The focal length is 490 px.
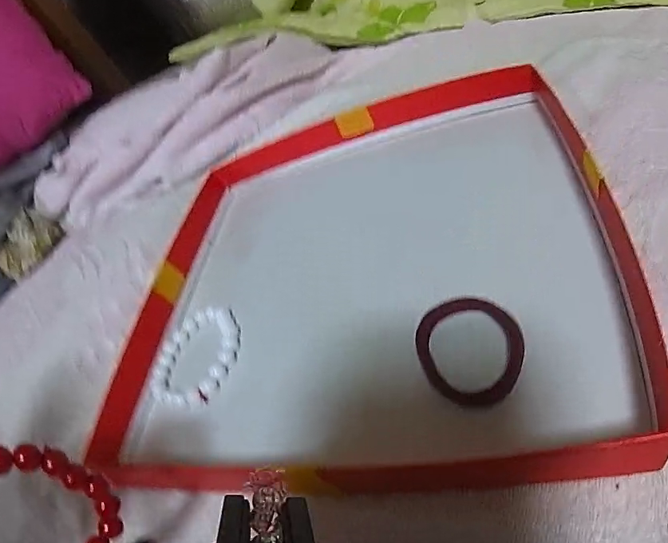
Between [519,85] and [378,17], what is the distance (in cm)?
36.7

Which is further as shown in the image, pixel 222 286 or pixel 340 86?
pixel 340 86

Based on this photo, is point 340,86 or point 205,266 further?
point 340,86

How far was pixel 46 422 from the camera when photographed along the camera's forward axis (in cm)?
31.1

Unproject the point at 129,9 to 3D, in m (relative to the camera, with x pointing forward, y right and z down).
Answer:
(0.925, -0.416, -0.617)

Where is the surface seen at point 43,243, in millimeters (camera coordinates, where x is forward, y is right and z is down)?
(633, -420, -59)

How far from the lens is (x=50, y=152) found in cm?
70.1

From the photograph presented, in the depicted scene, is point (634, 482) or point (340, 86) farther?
point (340, 86)

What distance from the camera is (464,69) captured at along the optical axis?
1.397 feet

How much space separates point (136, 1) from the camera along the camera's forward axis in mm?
923

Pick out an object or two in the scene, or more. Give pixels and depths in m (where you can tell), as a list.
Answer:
- red bead bracelet (41, 522)
- red tray (411, 479): 0.159 m

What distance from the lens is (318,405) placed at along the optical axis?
0.21 metres

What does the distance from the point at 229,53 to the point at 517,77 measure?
0.36 metres

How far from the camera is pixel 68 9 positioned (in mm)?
790

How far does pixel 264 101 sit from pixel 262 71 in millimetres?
46

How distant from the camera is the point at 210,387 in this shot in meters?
0.25

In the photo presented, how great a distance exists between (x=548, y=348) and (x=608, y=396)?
1.29 inches

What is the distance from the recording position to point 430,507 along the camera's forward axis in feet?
0.53
